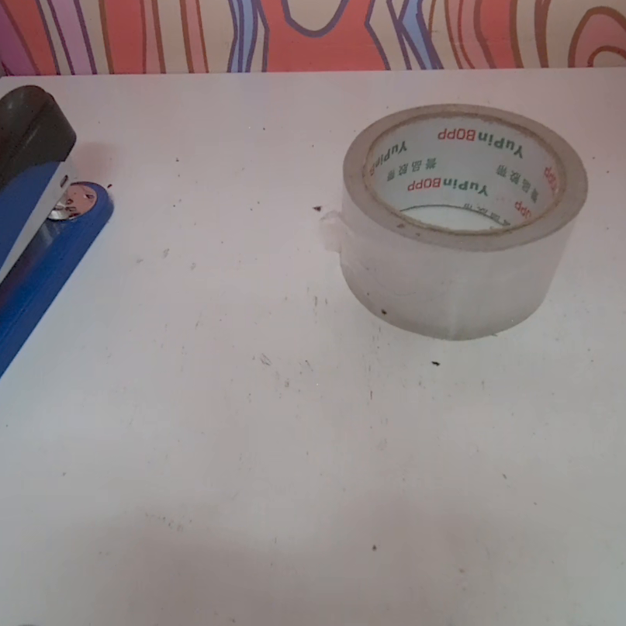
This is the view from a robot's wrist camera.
In a top-bottom mirrored copy of this photo, which side shows the tape roll, left or right?
Answer: Right
If the tape roll is struck on the side facing away from the blue stapler, which way does it get knocked from the camera's view, right or left?
Answer: Left
